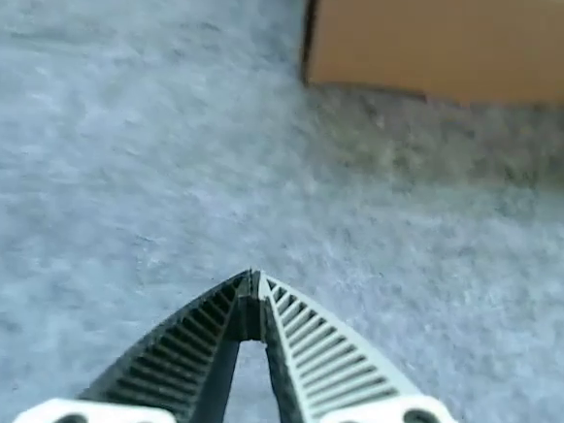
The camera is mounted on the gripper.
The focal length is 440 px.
Q1. I want to know how far point column 219, row 31 is from the camera. Measure in millimeters.
A1. From where the picture was taken, point column 219, row 31 is about 180 millimetres away.

Q2. I want to know how far point column 315, row 272 is from the camera. Measure in millimeters.
A2. From where the picture was taken, point column 315, row 272 is about 152 millimetres away.

Q3. I want to know how far point column 397, row 398 is from the camera. Measure in millimeters.
A3. From where the picture was taken, point column 397, row 398 is about 78 millimetres away.

